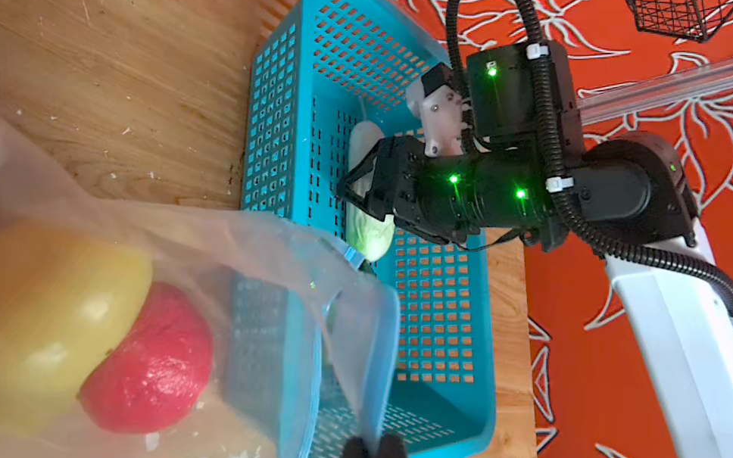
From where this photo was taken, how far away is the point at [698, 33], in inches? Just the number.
18.3
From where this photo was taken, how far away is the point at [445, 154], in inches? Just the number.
17.4
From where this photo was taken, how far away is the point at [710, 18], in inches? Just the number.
27.4
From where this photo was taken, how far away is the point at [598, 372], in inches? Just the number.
33.0
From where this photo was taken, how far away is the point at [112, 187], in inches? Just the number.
13.4
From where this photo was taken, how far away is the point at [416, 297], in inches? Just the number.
21.2
